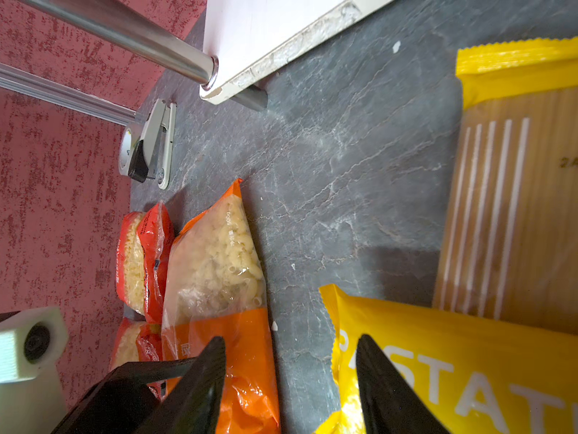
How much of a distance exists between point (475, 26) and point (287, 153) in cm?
15.9

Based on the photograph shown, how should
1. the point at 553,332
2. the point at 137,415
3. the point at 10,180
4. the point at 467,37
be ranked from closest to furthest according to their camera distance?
the point at 553,332
the point at 467,37
the point at 137,415
the point at 10,180

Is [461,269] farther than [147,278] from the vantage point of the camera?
No

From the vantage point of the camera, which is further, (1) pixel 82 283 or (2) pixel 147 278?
(1) pixel 82 283

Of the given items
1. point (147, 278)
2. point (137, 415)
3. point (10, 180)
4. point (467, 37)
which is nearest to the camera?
point (467, 37)

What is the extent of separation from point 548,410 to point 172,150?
0.509m

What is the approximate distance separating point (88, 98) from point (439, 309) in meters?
0.844

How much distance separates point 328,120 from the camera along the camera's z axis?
212 millimetres

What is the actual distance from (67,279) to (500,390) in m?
0.746

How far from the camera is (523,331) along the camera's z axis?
0.319 feet

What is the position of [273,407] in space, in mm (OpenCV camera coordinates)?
(-13, 149, 209)

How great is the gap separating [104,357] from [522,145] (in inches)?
31.13

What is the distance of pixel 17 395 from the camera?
138mm

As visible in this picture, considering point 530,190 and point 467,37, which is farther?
point 467,37

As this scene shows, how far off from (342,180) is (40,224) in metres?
0.684

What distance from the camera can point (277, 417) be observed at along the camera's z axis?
0.688 ft

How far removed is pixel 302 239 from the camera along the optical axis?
22.2 centimetres

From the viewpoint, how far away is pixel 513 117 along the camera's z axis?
0.109 m

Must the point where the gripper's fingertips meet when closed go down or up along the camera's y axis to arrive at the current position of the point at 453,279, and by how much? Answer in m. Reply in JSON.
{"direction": "up", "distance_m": 0.018}

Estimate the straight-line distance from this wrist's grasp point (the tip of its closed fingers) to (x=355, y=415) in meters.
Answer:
0.062

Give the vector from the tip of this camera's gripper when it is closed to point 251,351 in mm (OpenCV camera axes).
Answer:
(-31, 63, 122)

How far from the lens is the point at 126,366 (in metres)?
0.197

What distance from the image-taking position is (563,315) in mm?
97

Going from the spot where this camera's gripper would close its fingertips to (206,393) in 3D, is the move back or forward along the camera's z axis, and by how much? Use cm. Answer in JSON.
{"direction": "back", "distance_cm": 2.0}

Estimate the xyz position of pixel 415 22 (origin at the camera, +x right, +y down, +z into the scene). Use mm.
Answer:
(89, -127, 168)

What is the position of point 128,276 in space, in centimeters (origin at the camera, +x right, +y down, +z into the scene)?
(-28.0, 9.6, 42.6)

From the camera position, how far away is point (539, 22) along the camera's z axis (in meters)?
0.126
